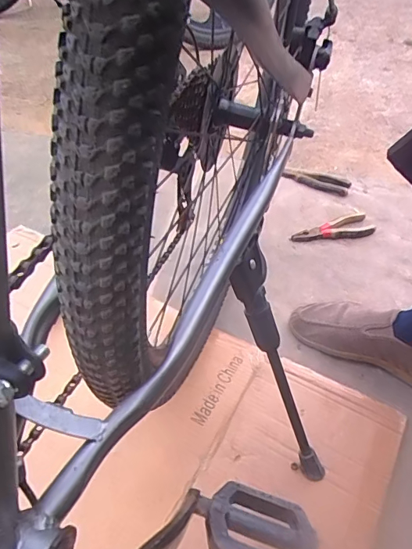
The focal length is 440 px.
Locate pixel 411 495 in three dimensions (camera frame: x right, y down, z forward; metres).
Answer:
(0.261, 0.281, 0.559)

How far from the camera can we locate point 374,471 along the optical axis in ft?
1.751

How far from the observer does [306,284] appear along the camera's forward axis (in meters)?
0.770

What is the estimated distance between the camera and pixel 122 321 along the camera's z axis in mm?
250

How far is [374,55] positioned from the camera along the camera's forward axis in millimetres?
1518

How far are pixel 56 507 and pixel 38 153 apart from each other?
92.5 centimetres

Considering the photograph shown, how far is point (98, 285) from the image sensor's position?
23.0 cm

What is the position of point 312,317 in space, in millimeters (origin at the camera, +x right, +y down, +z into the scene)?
(162, 66, 672)

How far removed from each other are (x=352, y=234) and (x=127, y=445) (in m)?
0.575

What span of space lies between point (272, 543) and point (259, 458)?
196mm

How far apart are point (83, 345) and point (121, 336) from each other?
2.5 centimetres

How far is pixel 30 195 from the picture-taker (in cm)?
91.4

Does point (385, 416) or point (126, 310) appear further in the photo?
point (385, 416)

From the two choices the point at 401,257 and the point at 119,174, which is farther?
the point at 401,257

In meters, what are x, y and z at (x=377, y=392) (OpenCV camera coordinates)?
(0.248, 0.170, 0.637)

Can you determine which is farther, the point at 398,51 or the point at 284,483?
the point at 398,51

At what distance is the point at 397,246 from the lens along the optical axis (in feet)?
2.767

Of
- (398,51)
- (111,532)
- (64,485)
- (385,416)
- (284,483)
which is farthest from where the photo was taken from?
(398,51)

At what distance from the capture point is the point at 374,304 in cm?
73.2

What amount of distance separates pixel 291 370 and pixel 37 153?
0.755 meters

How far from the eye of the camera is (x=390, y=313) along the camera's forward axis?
0.624 metres

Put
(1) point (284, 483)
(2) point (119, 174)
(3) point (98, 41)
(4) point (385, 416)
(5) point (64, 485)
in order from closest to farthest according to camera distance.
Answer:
(3) point (98, 41)
(2) point (119, 174)
(5) point (64, 485)
(1) point (284, 483)
(4) point (385, 416)

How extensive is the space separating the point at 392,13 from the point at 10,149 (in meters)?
1.653
